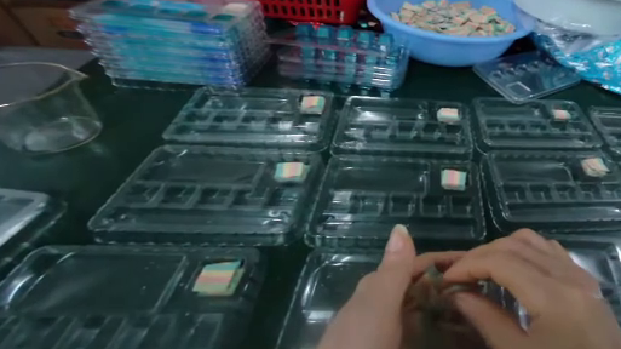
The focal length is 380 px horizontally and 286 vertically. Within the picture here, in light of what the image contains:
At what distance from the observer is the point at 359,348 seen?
222 mm

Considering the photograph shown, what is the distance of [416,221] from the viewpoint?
0.368 meters

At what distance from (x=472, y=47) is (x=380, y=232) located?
0.365m

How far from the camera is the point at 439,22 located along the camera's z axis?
1.843ft

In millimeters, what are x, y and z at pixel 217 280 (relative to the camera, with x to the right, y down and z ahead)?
(-56, 92, 355)

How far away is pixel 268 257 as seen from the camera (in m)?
0.361

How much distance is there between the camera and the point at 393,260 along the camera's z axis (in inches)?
9.35

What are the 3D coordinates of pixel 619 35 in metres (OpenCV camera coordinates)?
(0.414, -0.241, 0.396)

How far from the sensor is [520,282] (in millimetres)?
191

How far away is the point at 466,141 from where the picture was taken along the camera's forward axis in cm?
42.2

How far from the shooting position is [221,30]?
44.3cm

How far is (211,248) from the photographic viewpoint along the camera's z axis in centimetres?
38.5

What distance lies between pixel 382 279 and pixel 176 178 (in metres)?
0.259

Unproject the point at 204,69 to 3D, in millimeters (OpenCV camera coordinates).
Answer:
(-118, -157, 475)
